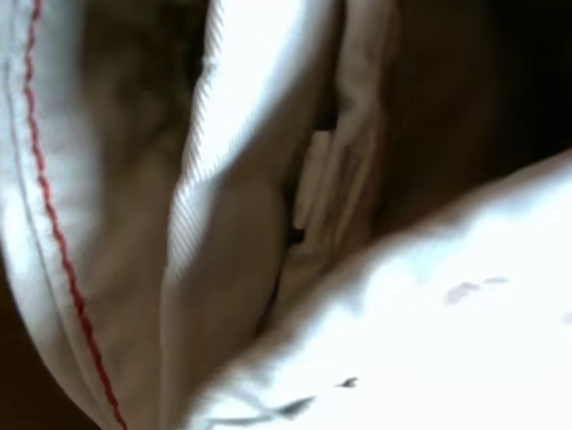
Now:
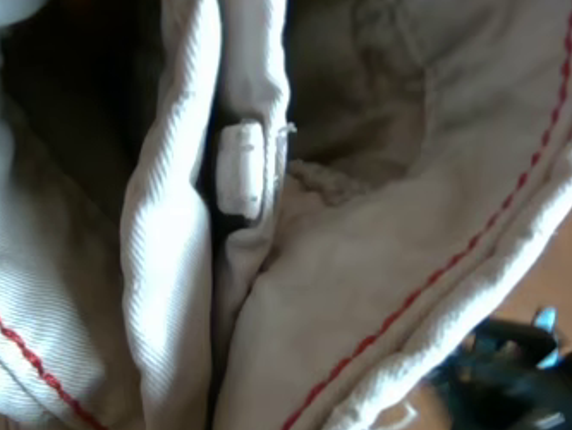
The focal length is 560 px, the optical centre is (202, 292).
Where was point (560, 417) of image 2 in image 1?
out of view
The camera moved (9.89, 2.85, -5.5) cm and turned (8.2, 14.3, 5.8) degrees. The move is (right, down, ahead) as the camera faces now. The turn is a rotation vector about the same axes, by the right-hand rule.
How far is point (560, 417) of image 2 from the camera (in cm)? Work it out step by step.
Match in image 1: out of view, so can't triangulate
Depth by eye ≈ 24.8 cm
